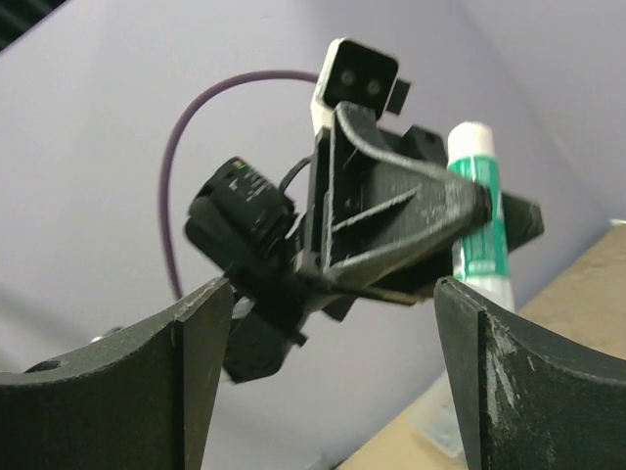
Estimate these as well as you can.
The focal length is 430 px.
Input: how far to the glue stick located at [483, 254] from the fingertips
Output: 5.6 centimeters
